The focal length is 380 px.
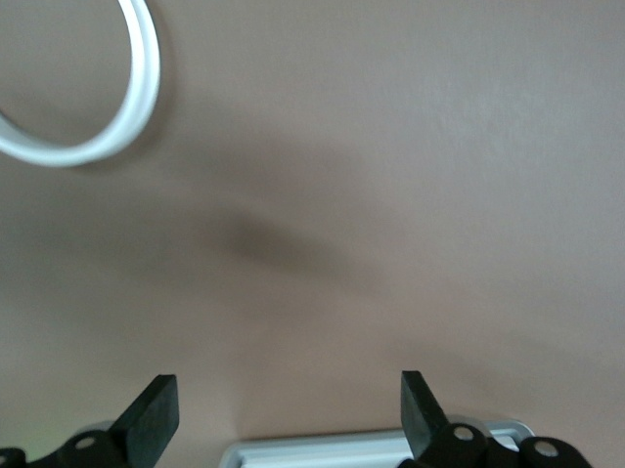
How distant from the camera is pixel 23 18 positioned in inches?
10.78

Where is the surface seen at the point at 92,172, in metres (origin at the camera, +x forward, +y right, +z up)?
(0.304, -0.177, 0.050)

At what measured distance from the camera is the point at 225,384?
356 millimetres

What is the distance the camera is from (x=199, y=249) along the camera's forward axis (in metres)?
0.317

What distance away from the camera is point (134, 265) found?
32.6 cm

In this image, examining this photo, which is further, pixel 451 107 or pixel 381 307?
pixel 381 307

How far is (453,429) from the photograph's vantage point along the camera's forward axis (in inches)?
4.15

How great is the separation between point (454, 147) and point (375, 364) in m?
0.197

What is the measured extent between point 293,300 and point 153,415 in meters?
0.200

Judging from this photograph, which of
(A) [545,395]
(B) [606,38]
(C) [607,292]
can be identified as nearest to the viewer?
(B) [606,38]

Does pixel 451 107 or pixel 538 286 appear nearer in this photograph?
pixel 451 107

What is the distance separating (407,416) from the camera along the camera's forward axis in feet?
0.452

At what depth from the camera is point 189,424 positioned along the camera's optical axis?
0.375 metres

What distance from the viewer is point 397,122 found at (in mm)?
275

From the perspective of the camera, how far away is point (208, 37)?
0.879ft

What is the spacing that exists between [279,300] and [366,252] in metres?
0.086

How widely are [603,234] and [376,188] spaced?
0.586 feet

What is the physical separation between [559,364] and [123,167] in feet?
1.315

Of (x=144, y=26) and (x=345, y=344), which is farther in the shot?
(x=345, y=344)

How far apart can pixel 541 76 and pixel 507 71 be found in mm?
24

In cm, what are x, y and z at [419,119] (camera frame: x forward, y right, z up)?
(27.3, 7.7, 8.3)

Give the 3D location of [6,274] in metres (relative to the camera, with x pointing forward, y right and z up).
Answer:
(0.339, -0.275, -0.036)

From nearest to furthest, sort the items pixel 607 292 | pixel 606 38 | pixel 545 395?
1. pixel 606 38
2. pixel 607 292
3. pixel 545 395
